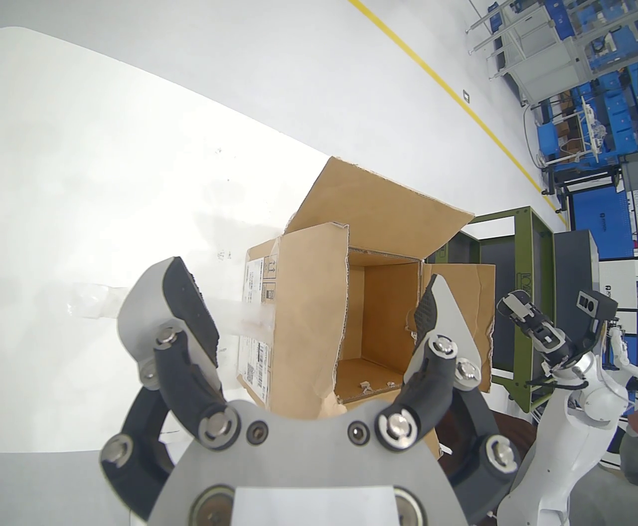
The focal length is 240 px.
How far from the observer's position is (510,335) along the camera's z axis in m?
1.033

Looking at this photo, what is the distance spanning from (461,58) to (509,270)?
267.6cm

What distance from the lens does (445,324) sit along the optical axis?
0.096 meters

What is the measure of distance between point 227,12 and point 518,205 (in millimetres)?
3752

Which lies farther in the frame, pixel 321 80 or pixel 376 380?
pixel 321 80

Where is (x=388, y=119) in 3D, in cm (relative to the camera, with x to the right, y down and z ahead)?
(55.0, -104.2, 166.5)

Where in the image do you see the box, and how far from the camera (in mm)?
(298, 299), 256 mm

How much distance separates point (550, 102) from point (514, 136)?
5.942 feet

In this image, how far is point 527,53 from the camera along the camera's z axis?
259.9 centimetres

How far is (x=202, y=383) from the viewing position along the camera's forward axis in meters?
0.072

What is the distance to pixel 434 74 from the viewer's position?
2.061 metres

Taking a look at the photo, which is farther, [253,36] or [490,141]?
[490,141]

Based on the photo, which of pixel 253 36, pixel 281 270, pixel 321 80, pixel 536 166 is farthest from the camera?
pixel 536 166

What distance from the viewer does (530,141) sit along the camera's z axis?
3.621 meters

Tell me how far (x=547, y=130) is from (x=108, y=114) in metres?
6.086

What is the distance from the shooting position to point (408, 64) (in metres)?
1.844

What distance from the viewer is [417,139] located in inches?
72.54

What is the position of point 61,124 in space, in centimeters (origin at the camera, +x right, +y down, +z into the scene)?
(-36.1, -20.3, 30.9)
